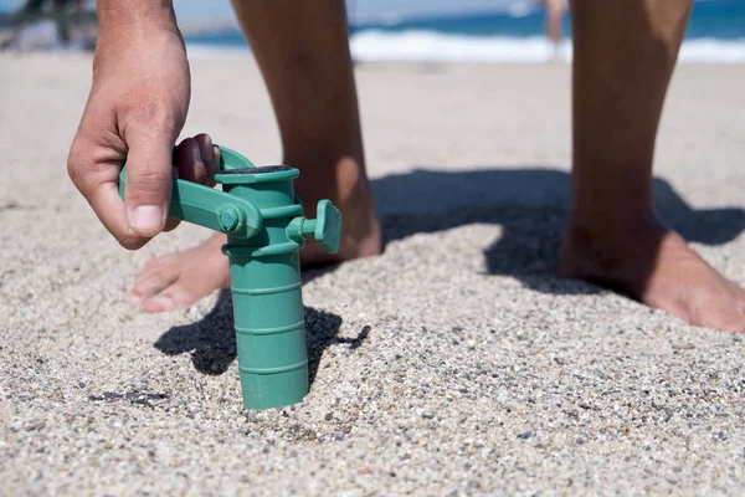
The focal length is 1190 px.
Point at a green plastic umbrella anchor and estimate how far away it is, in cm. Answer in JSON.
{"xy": [261, 269], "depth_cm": 80.9}
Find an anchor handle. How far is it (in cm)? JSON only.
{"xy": [212, 201], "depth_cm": 78.7}
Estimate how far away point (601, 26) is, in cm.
107.0
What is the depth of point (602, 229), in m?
1.132
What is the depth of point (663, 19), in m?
1.060
